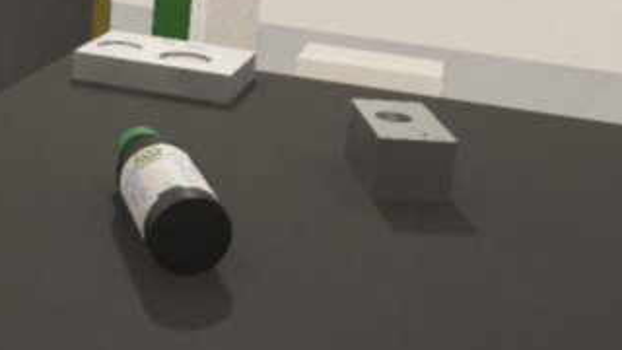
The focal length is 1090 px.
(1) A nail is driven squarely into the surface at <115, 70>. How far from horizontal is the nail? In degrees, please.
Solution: 0
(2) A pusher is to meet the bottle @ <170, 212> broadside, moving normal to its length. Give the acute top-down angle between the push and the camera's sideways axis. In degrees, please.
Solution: 22
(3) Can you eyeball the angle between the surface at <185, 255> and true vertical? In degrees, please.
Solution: 0
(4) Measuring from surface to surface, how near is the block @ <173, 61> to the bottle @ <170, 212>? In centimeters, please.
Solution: 20.1
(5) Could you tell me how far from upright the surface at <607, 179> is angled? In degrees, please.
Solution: 90
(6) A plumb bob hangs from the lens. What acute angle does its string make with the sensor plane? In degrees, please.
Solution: 19
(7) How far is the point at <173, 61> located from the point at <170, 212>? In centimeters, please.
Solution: 38.6
